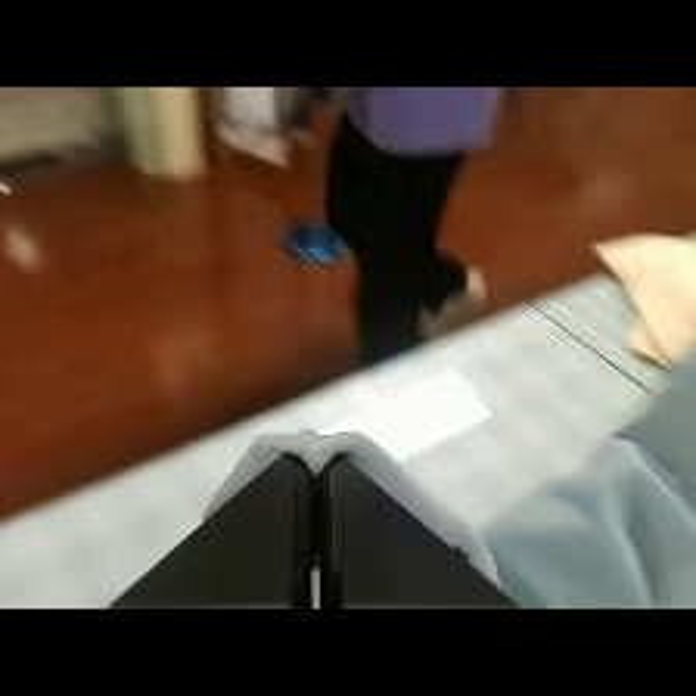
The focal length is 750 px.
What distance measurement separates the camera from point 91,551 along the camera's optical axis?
813 millimetres

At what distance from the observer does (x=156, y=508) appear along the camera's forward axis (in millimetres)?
859

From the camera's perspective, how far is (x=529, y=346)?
3.670 feet

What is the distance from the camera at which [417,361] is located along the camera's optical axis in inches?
42.38

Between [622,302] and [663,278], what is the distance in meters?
0.12

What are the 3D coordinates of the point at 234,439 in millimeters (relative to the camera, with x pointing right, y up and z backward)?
(-113, -101, -945)

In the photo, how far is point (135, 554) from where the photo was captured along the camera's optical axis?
32.00 inches

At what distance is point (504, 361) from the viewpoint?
108.6 cm

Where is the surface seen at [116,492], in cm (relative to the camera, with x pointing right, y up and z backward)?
(-24.3, -15.5, -87.3)

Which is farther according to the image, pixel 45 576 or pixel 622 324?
pixel 622 324

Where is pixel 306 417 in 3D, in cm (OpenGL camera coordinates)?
(-2.4, -7.6, -97.9)

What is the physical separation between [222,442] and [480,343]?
0.42m

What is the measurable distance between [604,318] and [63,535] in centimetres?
86.0

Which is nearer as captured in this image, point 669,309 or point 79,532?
point 79,532

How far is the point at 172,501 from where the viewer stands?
0.87m

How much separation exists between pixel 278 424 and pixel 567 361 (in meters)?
0.44

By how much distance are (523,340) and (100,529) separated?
26.03 inches

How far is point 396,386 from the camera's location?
40.60 inches

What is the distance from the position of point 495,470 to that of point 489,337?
0.27m

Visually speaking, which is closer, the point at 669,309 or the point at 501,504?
the point at 501,504

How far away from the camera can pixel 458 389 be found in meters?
1.03
